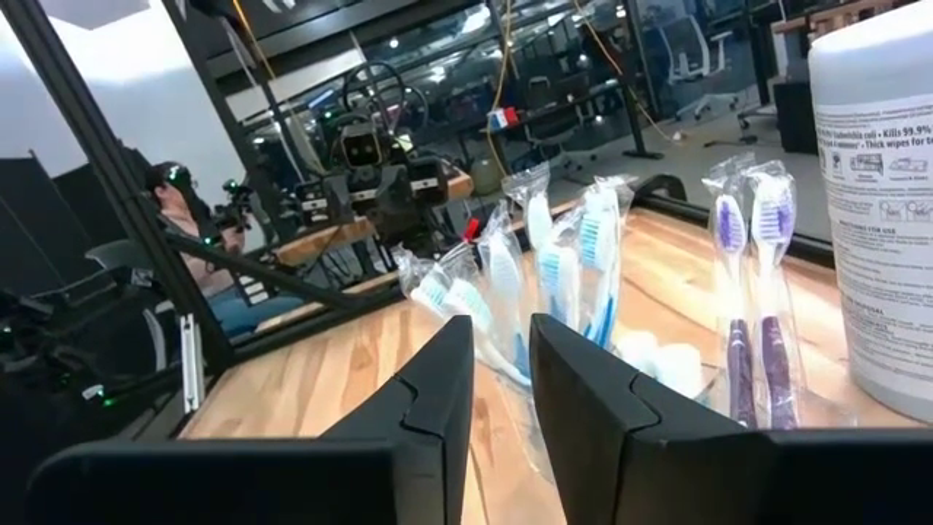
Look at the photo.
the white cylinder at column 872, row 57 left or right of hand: right
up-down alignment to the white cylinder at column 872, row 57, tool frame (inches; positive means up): 3
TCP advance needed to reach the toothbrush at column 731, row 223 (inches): 5
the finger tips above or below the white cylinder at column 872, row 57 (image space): below
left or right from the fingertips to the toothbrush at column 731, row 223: right
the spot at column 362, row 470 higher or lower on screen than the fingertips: lower
